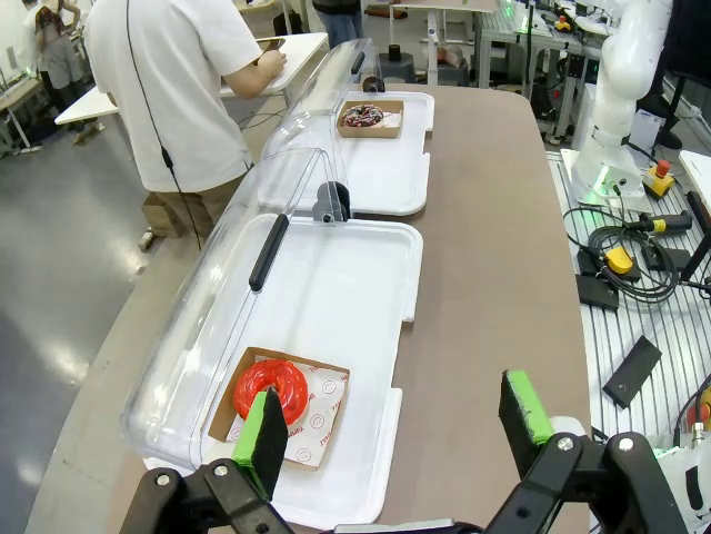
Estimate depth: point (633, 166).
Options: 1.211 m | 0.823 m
0.823 m
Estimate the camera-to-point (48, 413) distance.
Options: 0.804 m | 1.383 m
1.383 m
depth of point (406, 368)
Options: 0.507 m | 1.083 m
0.507 m
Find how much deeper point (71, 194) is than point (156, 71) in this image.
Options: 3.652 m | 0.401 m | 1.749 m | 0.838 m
1.749 m
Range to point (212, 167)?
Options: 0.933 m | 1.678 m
0.933 m
